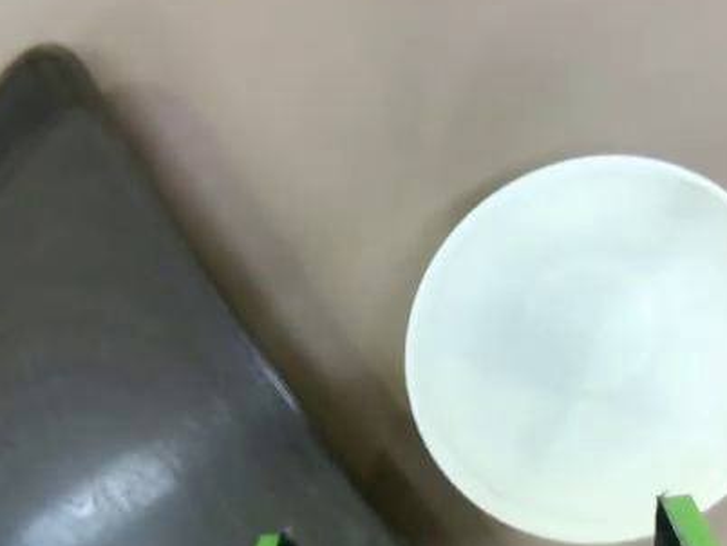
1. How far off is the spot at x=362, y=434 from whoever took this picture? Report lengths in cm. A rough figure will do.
24 cm
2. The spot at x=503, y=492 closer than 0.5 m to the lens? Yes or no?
Yes
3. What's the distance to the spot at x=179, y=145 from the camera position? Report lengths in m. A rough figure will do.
0.23 m
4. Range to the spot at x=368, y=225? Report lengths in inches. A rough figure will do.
9 in
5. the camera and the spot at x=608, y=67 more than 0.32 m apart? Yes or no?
No
